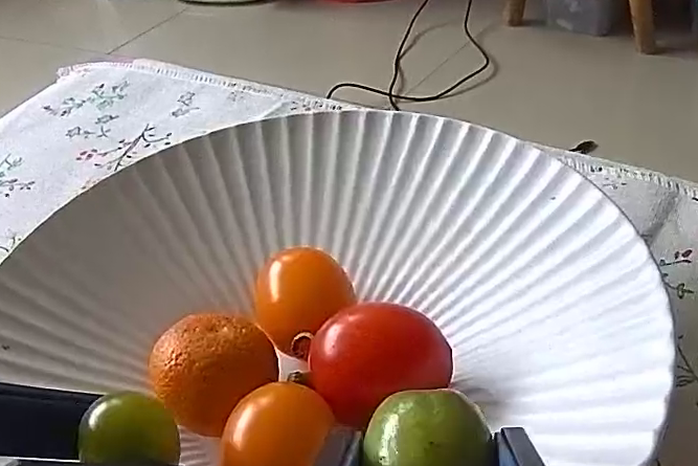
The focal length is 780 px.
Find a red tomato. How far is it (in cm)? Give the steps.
Location: (377, 350)
Opposite edges: (314, 388), (437, 328)
Size in pixels = √((437 - 314)² + (388 - 328)²) = 137 px
Real size ≈ 3.6 cm
Depth = focal length · real size / size in pixels = 780 · 3.6 / 137 = 20.5 cm
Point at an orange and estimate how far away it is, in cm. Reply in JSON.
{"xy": [208, 364], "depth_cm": 20.2}
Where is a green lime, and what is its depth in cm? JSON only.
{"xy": [127, 430], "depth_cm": 17.4}
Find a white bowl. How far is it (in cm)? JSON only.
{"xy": [446, 218], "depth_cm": 26.0}
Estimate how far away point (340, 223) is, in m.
0.269
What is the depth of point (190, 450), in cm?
21.3
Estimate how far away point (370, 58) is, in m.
1.148
